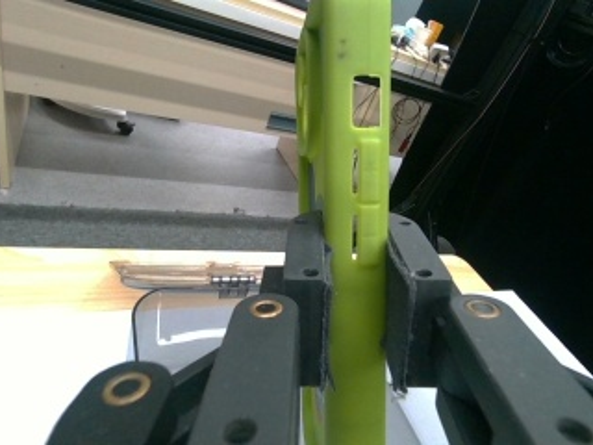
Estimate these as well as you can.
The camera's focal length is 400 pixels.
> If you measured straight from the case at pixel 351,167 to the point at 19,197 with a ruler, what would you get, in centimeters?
149.0 centimeters
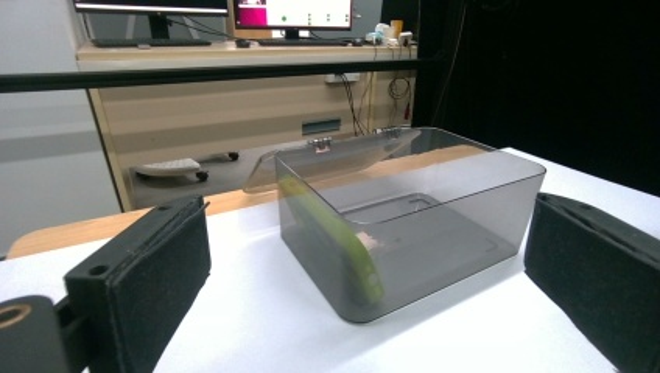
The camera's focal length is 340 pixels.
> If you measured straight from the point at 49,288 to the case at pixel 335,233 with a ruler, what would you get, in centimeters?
27.2 centimeters
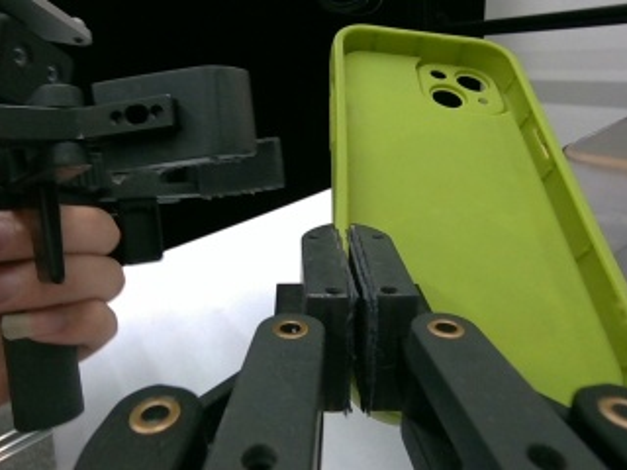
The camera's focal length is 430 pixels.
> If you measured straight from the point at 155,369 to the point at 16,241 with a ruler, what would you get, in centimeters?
15.3 centimeters
